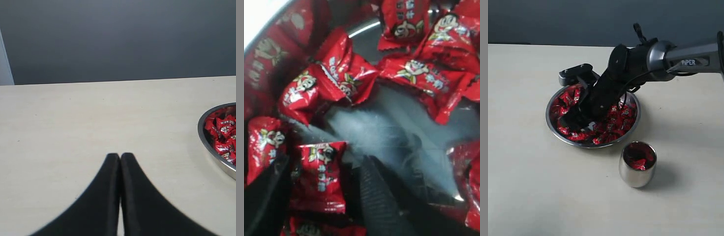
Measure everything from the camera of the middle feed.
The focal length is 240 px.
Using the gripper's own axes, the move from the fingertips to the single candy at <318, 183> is 0.4 centimeters left, 0.5 centimeters down and 0.2 centimeters back.
